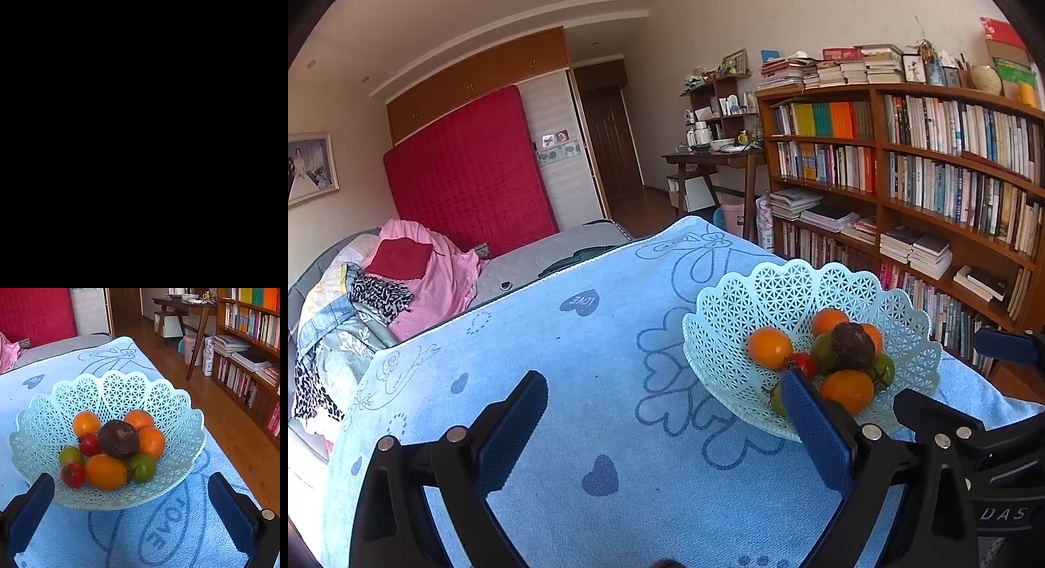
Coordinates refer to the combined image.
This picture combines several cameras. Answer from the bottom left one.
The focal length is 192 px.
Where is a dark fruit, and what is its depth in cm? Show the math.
Location: (118, 438)
Endpoints: (98, 432), (139, 446)
Apparent size = √((139 − 98)² + (446 − 432)²) = 43 px
True size ≈ 4.2 cm
Distance from the camera = focal length × true size / apparent size = 192 × 4.2 / 43 = 18.8 cm
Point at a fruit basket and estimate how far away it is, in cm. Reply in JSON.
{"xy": [113, 391], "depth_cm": 29.0}
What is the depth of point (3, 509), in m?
0.18
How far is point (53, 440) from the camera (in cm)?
23.5
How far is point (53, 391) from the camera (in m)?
0.26
